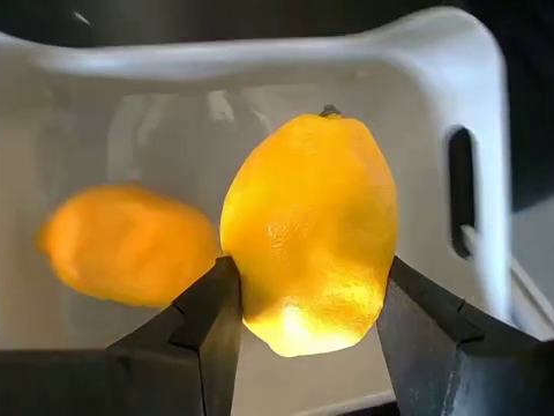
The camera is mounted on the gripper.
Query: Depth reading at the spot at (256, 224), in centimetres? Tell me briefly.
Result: About 9.0 centimeters.
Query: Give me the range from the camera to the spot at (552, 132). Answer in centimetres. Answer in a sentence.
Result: It's roughly 25.4 centimeters from the lens.
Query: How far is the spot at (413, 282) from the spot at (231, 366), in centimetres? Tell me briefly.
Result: 4.7 centimeters
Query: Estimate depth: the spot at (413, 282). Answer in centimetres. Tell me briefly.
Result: Looks like 8.5 centimeters.
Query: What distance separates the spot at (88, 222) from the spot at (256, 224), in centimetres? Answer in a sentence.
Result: My estimate is 8.7 centimeters.
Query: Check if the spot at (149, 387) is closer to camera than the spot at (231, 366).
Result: yes
